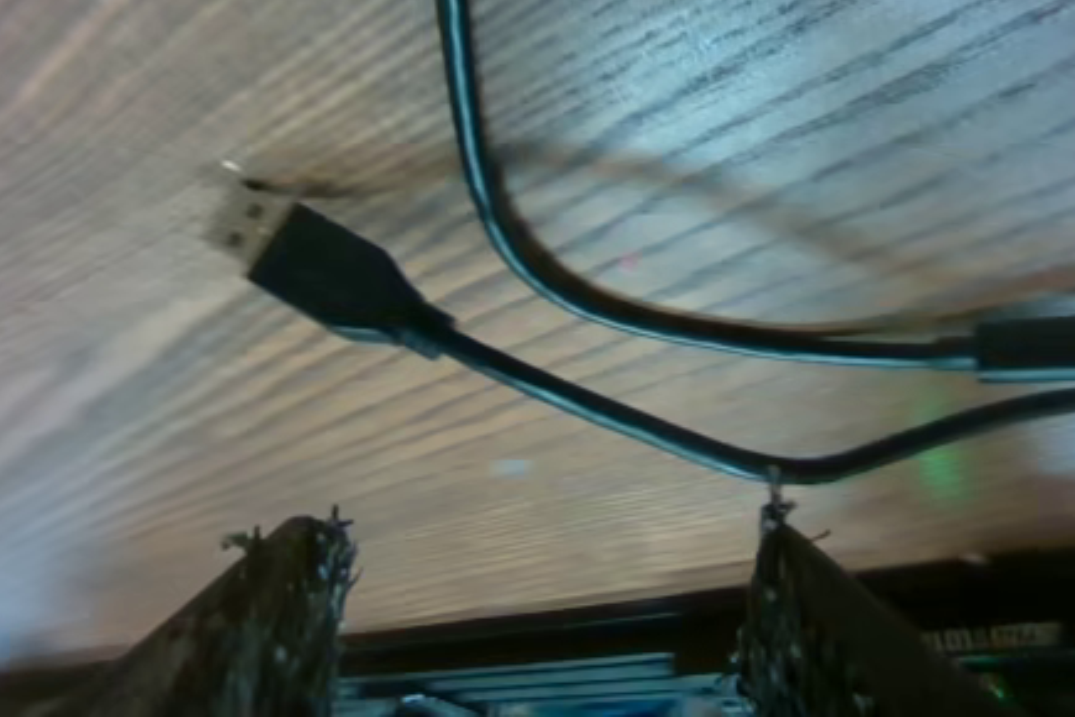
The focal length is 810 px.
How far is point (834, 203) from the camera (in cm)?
13.5
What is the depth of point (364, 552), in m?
0.29
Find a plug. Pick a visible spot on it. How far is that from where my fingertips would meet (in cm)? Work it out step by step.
Where the fingertips would meet: pixel (554, 563), depth: about 9.5 cm
Plug: pixel (320, 268), depth: about 13.9 cm
Forward = object depth - fingertip depth = 13.9 - 9.5 = 4.4 cm
Right of the fingertips: about -4.1 cm
Down from the fingertips: about -3.5 cm
Distance = sqrt(forward^2 + right^2 + down^2) = sqrt(4.4^2 + (-4.1)^2 + (-3.5)^2) = 7.0 cm
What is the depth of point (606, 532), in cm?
25.3
